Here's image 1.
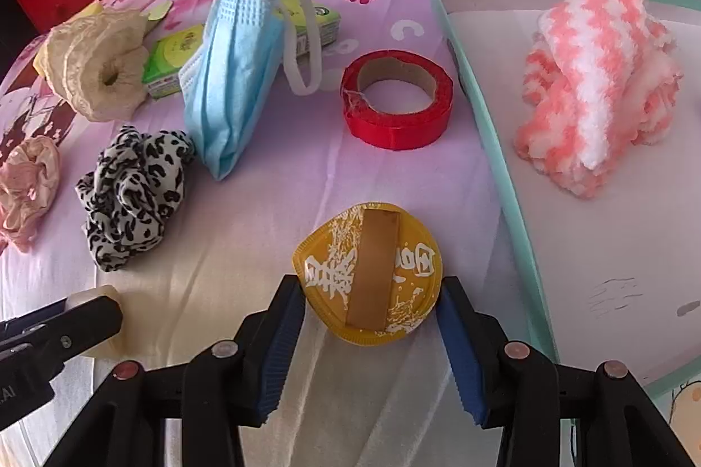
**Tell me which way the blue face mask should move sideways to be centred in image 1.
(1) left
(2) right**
(2) right

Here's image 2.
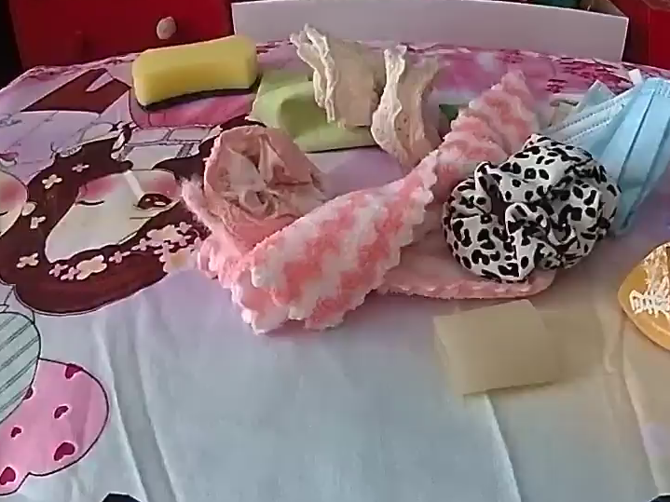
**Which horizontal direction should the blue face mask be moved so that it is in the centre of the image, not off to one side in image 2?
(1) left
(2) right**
(1) left

